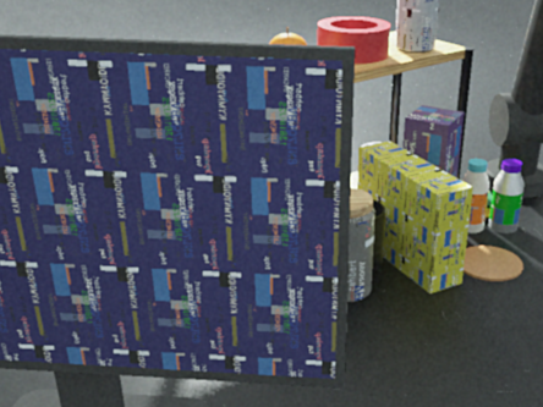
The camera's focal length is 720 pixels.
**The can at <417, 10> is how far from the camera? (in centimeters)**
113.0 cm.

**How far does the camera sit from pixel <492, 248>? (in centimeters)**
111.2 cm.

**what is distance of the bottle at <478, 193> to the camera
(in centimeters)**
113.9 cm.

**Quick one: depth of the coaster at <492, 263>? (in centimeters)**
107.1 cm.

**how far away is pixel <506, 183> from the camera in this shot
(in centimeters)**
113.3 cm.

